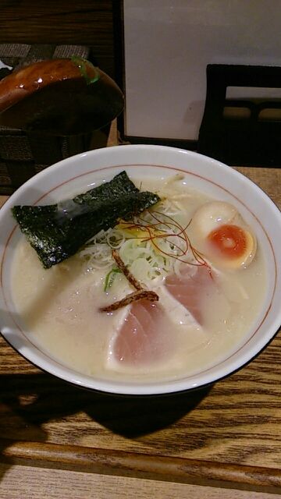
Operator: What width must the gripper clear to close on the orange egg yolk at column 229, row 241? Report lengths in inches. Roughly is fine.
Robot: 1 in
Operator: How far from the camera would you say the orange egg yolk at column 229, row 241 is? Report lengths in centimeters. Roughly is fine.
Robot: 55 cm
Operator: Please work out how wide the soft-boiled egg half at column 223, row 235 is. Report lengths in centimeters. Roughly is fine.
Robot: 4 cm
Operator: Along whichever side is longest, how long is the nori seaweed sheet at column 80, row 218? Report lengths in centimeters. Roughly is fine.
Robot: 10 cm
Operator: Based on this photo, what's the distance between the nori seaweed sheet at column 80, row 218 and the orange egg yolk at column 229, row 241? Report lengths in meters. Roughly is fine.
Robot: 0.11 m
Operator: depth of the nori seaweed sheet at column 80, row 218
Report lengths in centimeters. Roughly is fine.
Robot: 56 cm
